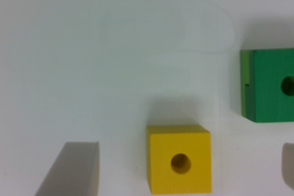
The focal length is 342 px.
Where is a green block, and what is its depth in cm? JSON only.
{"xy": [270, 84], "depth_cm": 26.4}
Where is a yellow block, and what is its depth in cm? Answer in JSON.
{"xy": [179, 166], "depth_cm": 27.4}
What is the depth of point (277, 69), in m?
0.263
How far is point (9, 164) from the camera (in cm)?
29.4
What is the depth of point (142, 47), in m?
0.292
